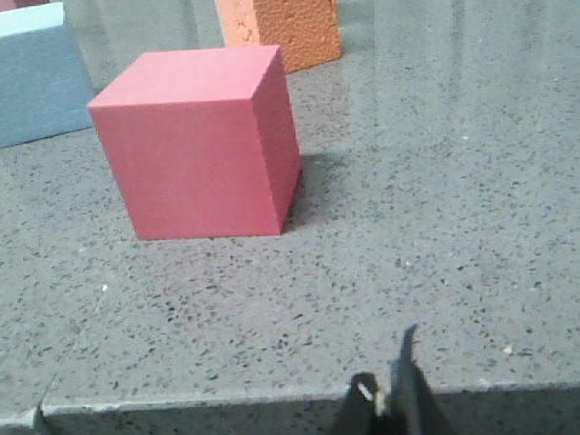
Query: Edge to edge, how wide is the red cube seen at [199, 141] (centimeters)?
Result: 8.1 centimeters
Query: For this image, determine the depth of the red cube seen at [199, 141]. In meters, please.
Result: 0.225 meters
